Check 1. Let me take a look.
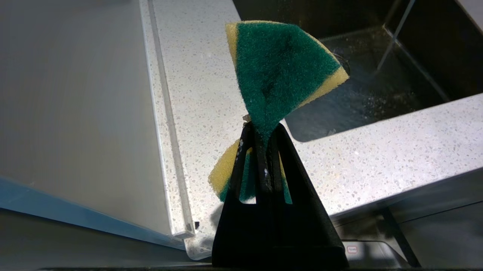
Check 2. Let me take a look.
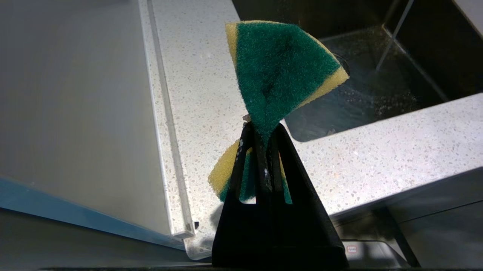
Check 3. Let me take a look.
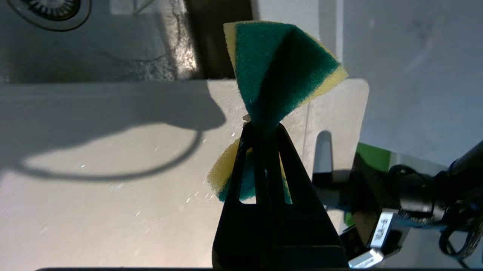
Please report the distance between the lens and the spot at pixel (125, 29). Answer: 0.507 m.
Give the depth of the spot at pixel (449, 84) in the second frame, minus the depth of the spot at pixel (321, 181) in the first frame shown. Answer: 0.301 m.
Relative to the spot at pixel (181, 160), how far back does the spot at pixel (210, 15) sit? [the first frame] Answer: 0.143 m.
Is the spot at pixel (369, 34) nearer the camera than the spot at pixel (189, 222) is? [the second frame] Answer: Nope.
